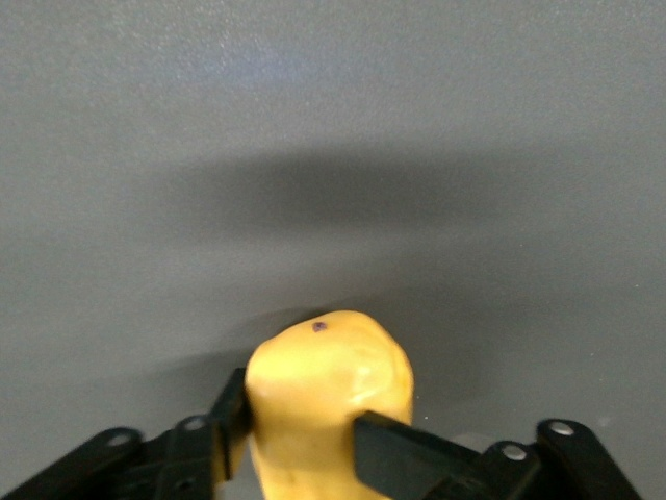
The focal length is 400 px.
i need the depth for point (257, 455)
Give it in centimetres. Tell me briefly. -> Depth: 14.0 centimetres.
which is deeper the potato at (328, 386) or point (555, 115)
Tell me briefly. -> Farther: point (555, 115)
Give me the range from the camera to point (326, 226). Give it in centimetres. Tell me briefly. -> Somewhere near 15.0 centimetres.
distance the potato at (328, 386) and point (555, 115)
Give it in centimetres. Tell me briefly. -> Close to 12.4 centimetres.
Distance of point (447, 159) from camera < 33 centimetres? Yes or no? -> yes
What's the length of the vector from point (417, 279) to point (447, 159) (centimetres)? Tell me briefly. -> They're about 4.7 centimetres apart.
Checking: how far is point (168, 481) from my camera right now (centimetres)? Tell me briefly. -> Looks like 8.6 centimetres.
For this image, is the camera closer to point (417, 279) or not, when compared with point (59, 74)? Yes or no? -> no
